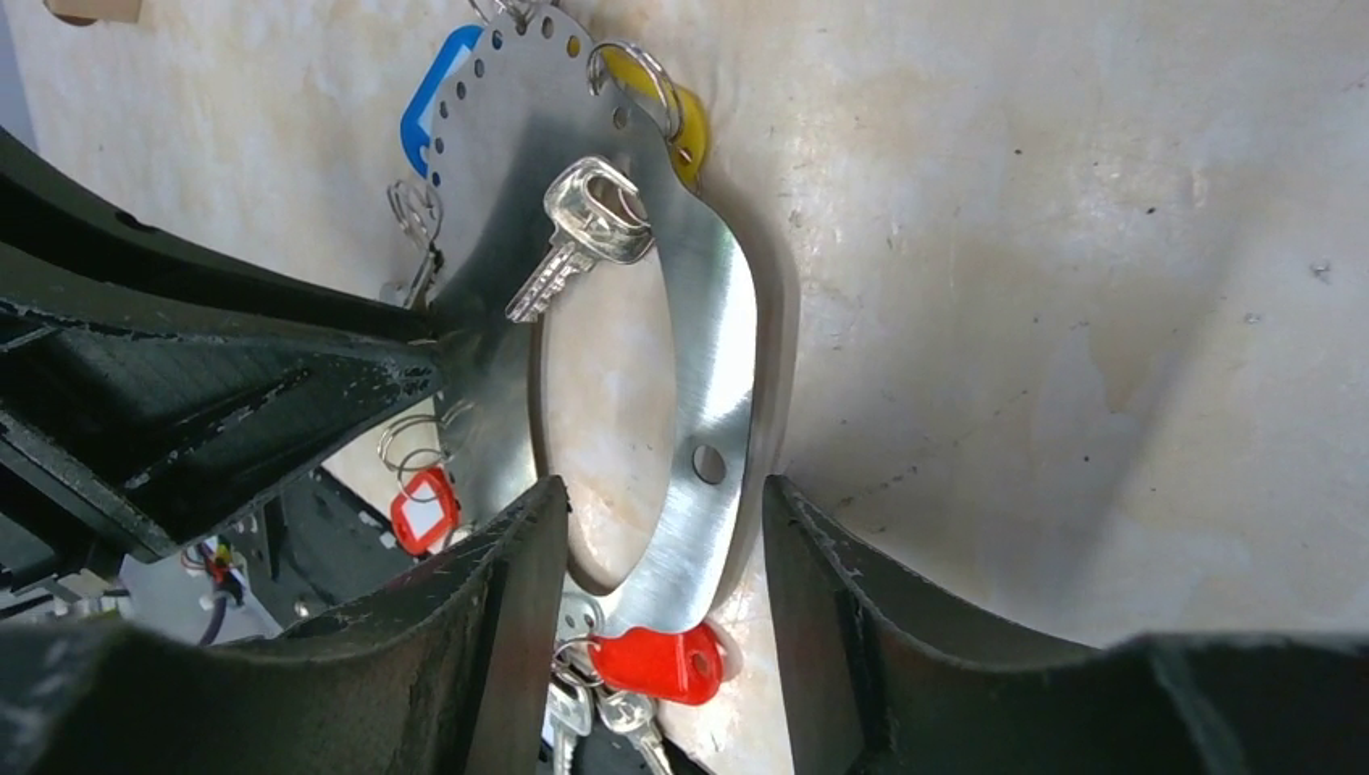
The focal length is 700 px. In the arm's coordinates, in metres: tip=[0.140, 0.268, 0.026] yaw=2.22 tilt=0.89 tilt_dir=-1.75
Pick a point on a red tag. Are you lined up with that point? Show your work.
Red tag: at (425, 509)
Spot straight below the gripper: (696, 475)
Error right in the image ≈ -0.123 m
Error up in the image ≈ -0.046 m
Image right, in the arm's axes = (cos(yaw), sin(yaw)) = (cos(2.22), sin(2.22)) = (-0.605, 0.797)
Image up, in the arm's axes = (-sin(yaw), cos(yaw)) = (-0.797, -0.605)
Move = error right * image right + error up * image up = -0.123 * (-0.605, 0.797) + (-0.046) * (-0.797, -0.605) = (0.111, -0.070) m
Target = tip + move = (0.140, 0.268) + (0.111, -0.070) = (0.251, 0.198) m
Distance to move = sqrt(0.111^2 + (-0.070)^2) = 0.131 m
Lined up (within 0.02 m)? 0.131 >= 0.02, so no
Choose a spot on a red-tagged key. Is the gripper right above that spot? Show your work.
Red-tagged key: at (657, 666)
Spot straight below the gripper: (696, 475)
Error right in the image ≈ -0.014 m
Error up in the image ≈ -0.058 m
Image right, in the arm's axes = (cos(yaw), sin(yaw)) = (cos(2.22), sin(2.22)) = (-0.605, 0.797)
Image up, in the arm's axes = (-sin(yaw), cos(yaw)) = (-0.797, -0.605)
Move = error right * image right + error up * image up = -0.014 * (-0.605, 0.797) + (-0.058) * (-0.797, -0.605) = (0.055, 0.024) m
Target = tip + move = (0.140, 0.268) + (0.055, 0.024) = (0.195, 0.292) m
Distance to move = sqrt(0.055^2 + 0.024^2) = 0.060 m
Lined up (within 0.02 m)? 0.060 >= 0.02, so no
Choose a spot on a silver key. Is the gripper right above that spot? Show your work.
Silver key: at (601, 234)
Spot straight below the gripper: (696, 475)
Error right in the image ≈ -0.025 m
Error up in the image ≈ 0.052 m
Image right, in the arm's axes = (cos(yaw), sin(yaw)) = (cos(2.22), sin(2.22)) = (-0.605, 0.797)
Image up, in the arm's axes = (-sin(yaw), cos(yaw)) = (-0.797, -0.605)
Move = error right * image right + error up * image up = -0.025 * (-0.605, 0.797) + 0.052 * (-0.797, -0.605) = (-0.026, -0.051) m
Target = tip + move = (0.140, 0.268) + (-0.026, -0.051) = (0.114, 0.217) m
Distance to move = sqrt((-0.026)^2 + (-0.051)^2) = 0.057 m
Lined up (within 0.02 m)? 0.057 >= 0.02, so no
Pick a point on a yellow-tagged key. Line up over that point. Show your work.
Yellow-tagged key: at (691, 138)
Spot straight below the gripper: (696, 475)
Error right in the image ≈ -0.003 m
Error up in the image ≈ 0.071 m
Image right, in the arm's axes = (cos(yaw), sin(yaw)) = (cos(2.22), sin(2.22)) = (-0.605, 0.797)
Image up, in the arm's axes = (-sin(yaw), cos(yaw)) = (-0.797, -0.605)
Move = error right * image right + error up * image up = -0.003 * (-0.605, 0.797) + 0.071 * (-0.797, -0.605) = (-0.055, -0.045) m
Target = tip + move = (0.140, 0.268) + (-0.055, -0.045) = (0.085, 0.223) m
Distance to move = sqrt((-0.055)^2 + (-0.045)^2) = 0.071 m
Lined up before the move (within 0.02 m)? 0.071 >= 0.02, so no
